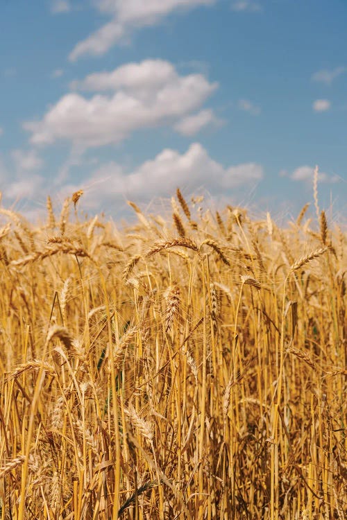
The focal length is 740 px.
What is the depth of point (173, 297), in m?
1.20
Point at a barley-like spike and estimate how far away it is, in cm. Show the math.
Pixel: (173, 243)
Edges: (146, 254), (193, 242)
Span in pixels = sqrt((193 - 146)**2 + (254 - 242)**2) = 49 px
True span ~ 8.0 cm
Depth = focal length * true span / span in pixels = 740 * 8.0 / 49 = 120.8 cm
